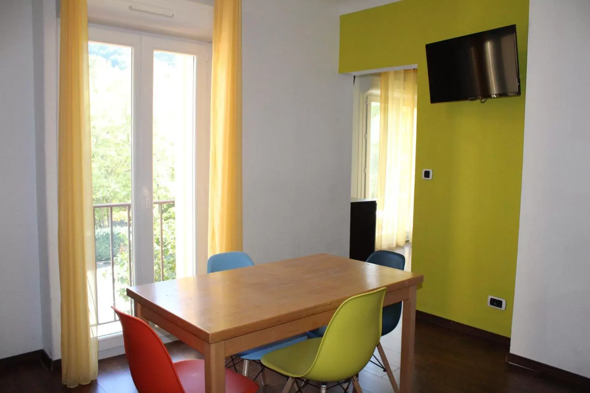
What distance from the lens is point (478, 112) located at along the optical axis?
3.97 meters

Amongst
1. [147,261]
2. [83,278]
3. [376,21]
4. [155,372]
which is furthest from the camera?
[376,21]

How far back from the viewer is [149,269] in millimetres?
3775

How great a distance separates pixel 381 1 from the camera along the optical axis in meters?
4.59

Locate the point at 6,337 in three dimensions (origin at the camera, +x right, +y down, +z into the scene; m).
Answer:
(-1.99, 0.98, 3.29)

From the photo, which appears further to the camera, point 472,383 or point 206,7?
point 206,7

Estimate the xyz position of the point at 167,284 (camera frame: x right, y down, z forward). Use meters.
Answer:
(-0.66, 0.46, 2.48)

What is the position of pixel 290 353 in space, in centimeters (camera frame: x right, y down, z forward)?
(-2, 81, 246)

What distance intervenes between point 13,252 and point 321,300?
231 centimetres

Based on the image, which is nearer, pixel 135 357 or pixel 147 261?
pixel 135 357

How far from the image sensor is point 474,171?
4020mm

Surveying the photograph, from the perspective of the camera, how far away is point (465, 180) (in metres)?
4.08

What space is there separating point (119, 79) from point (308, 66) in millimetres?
1942

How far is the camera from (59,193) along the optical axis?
3.07 meters

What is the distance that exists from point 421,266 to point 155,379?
3070 mm

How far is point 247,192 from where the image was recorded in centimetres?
434

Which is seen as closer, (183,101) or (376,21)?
(183,101)

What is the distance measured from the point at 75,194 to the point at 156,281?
1056 millimetres

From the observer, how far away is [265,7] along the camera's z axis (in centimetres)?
436

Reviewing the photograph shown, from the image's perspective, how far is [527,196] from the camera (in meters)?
3.39

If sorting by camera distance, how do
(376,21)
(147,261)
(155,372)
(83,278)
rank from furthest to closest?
(376,21) > (147,261) > (83,278) > (155,372)

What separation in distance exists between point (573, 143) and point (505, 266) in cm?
115

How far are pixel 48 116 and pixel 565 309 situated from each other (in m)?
3.69
